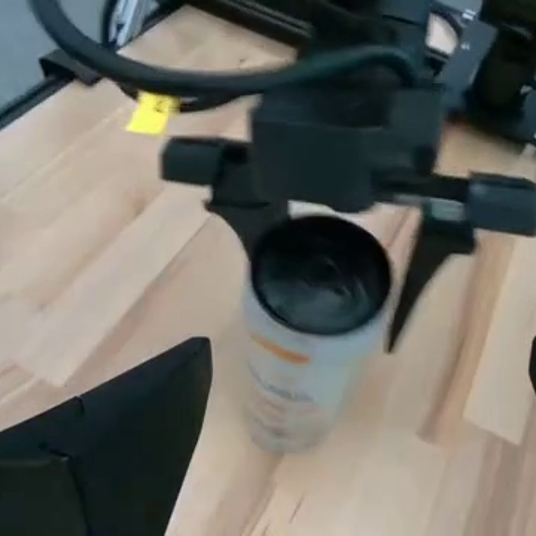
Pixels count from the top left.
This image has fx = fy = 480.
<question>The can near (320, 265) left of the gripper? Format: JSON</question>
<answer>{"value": true}</answer>
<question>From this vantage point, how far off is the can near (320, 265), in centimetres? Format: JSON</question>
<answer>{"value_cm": 22.3}</answer>
